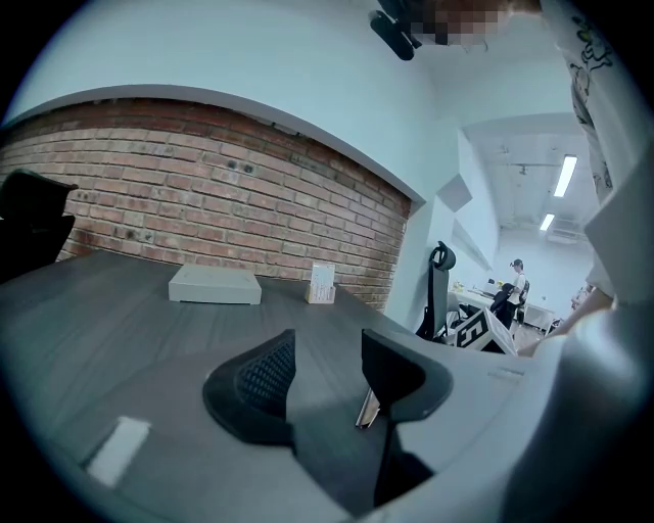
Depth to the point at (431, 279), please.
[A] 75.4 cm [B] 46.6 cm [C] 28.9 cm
[A] 75.4 cm
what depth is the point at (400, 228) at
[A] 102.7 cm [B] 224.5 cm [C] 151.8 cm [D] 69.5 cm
[A] 102.7 cm
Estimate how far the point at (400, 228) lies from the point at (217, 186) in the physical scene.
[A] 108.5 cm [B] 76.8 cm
[A] 108.5 cm
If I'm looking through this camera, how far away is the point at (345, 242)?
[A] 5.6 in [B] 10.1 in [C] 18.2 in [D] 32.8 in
[D] 32.8 in
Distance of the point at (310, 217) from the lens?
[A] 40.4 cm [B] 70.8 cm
[B] 70.8 cm
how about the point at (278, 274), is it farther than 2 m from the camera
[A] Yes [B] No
[B] No
